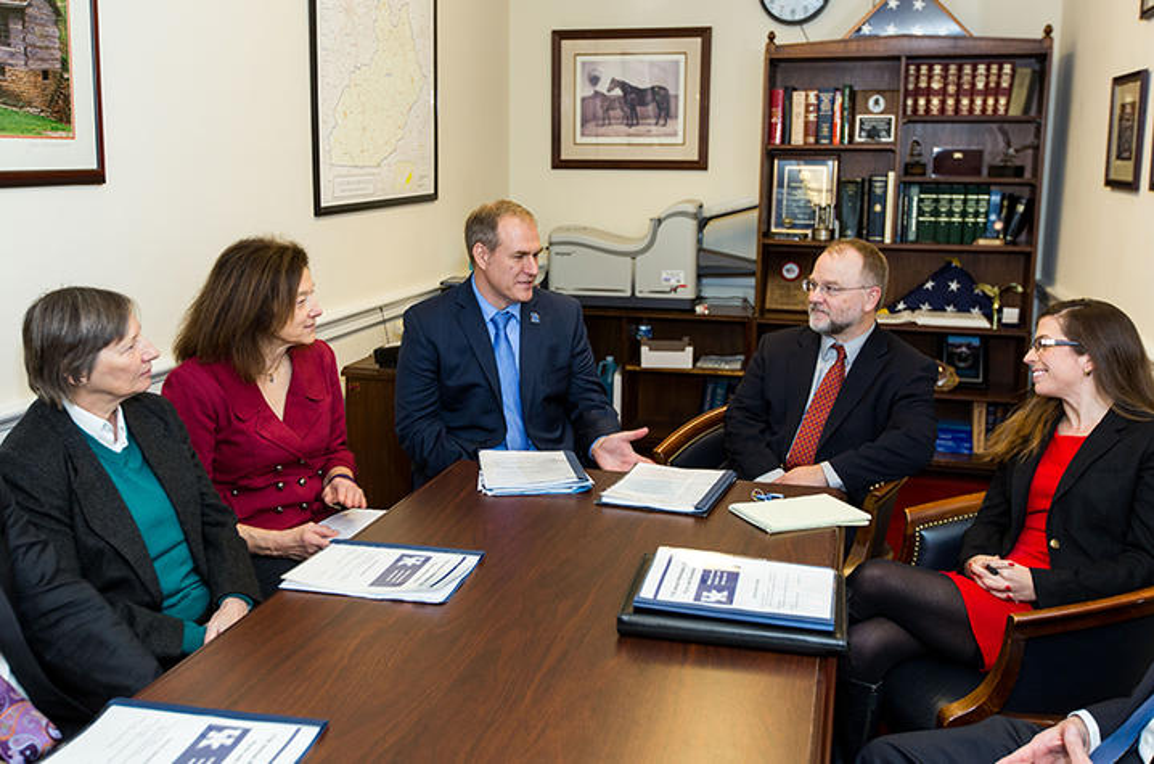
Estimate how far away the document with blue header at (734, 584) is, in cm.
171.8
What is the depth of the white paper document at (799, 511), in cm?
219.9
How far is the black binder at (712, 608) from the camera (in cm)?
157.7
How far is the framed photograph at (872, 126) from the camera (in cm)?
493.8
